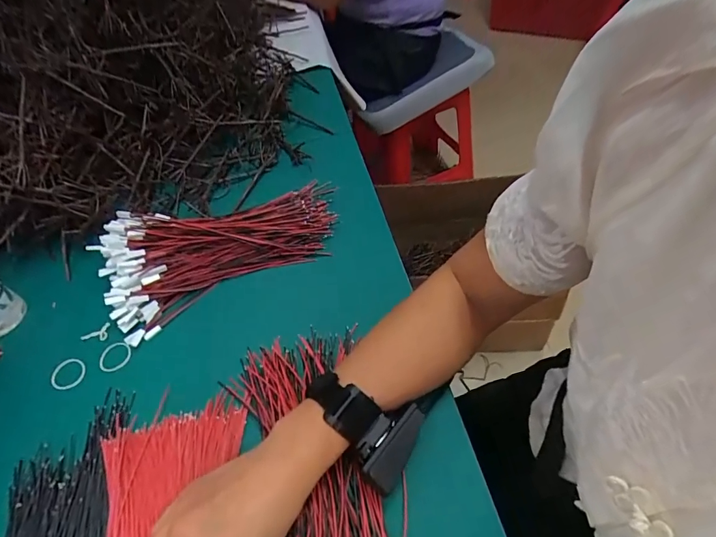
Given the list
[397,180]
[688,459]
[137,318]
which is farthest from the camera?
[397,180]

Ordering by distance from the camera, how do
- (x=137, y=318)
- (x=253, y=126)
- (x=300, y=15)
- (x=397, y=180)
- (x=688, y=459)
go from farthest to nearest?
1. (x=397, y=180)
2. (x=300, y=15)
3. (x=253, y=126)
4. (x=137, y=318)
5. (x=688, y=459)

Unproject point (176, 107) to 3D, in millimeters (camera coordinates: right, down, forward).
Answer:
(-252, -224, 590)

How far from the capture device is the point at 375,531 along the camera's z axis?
326 millimetres

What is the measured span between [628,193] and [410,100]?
1.059 m

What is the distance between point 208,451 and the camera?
0.383m

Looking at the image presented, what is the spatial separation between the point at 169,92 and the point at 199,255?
0.251 m

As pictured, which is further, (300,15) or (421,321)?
(300,15)

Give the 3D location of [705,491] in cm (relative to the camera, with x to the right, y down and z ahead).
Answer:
(16.0, 10.3, 19.5)

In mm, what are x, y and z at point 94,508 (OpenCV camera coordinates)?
(-223, 204, 360)

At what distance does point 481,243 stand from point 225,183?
1.300ft

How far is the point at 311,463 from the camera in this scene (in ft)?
1.020

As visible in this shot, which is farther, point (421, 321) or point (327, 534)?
point (421, 321)

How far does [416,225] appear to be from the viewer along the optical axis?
120.8cm

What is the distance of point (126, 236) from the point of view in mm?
482

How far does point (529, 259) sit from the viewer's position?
1.026 ft

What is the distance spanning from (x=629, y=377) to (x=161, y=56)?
624mm

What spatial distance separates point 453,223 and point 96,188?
956 mm

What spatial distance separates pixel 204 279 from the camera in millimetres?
501

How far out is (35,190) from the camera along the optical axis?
0.498m

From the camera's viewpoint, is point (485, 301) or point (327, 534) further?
point (485, 301)

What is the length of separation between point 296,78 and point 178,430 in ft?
2.029

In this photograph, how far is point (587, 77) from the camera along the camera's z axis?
23.3 cm
